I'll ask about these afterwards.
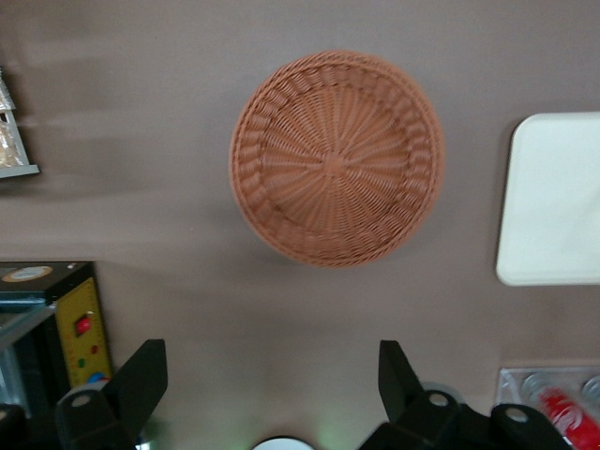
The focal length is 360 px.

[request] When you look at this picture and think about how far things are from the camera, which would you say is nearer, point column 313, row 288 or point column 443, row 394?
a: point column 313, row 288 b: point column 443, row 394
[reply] b
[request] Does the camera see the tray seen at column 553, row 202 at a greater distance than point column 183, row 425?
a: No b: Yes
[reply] a
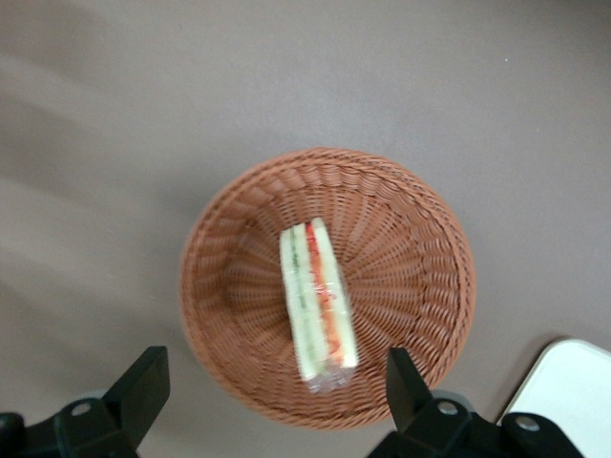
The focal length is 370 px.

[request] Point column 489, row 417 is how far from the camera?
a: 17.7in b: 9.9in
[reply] a
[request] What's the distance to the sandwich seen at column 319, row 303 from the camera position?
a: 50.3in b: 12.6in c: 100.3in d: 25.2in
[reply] b
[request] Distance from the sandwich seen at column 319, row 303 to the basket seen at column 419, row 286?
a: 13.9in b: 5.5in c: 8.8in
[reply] b
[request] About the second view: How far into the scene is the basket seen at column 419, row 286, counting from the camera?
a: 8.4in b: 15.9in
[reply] b
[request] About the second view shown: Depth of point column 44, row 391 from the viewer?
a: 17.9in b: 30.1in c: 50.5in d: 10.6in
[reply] a
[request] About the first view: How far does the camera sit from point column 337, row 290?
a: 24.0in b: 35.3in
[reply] a
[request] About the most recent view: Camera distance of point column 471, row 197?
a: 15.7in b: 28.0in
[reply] a
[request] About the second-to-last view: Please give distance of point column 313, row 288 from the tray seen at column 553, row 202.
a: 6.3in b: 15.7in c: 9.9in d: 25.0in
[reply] b
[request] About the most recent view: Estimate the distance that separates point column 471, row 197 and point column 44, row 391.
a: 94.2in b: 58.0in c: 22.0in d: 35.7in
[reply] c
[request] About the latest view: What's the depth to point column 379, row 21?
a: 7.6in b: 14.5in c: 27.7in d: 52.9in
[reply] b
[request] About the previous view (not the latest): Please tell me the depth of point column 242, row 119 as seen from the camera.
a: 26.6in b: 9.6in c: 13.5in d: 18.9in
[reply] d
